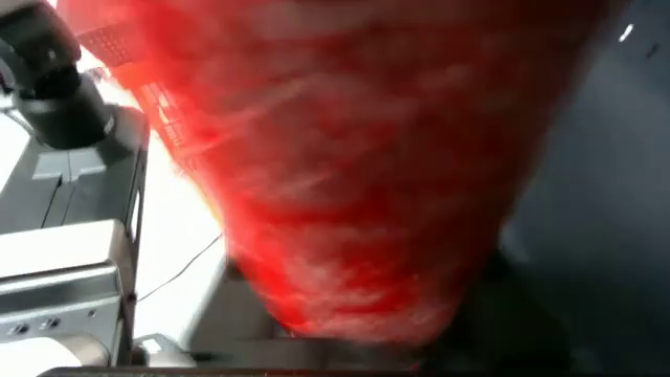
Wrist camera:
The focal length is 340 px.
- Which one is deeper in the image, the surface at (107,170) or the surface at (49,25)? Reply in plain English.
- The surface at (107,170) is the more distant one.
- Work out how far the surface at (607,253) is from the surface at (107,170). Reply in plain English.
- Somewhere around 503 millimeters.
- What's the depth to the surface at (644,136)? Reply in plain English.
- Maybe 226 millimeters.
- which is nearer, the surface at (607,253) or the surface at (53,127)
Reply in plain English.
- Looks like the surface at (607,253).
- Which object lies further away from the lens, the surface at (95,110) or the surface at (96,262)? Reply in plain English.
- The surface at (95,110), it's more distant.
